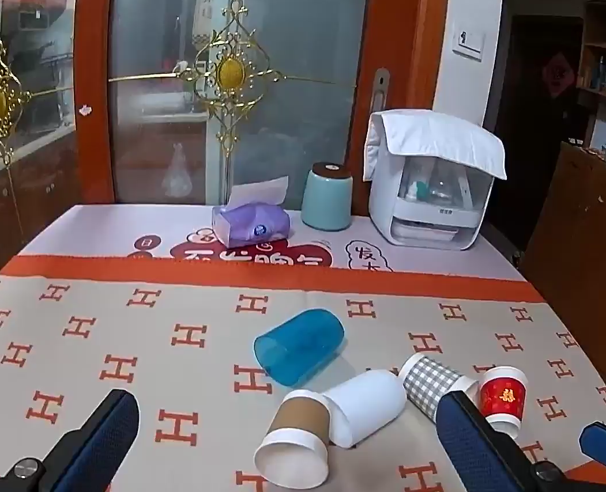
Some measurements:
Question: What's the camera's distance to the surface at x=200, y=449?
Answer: The camera is 12.2 inches from the surface at x=200, y=449.

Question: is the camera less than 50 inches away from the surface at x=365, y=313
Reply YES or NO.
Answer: YES

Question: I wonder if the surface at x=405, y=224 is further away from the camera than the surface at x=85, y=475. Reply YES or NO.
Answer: YES

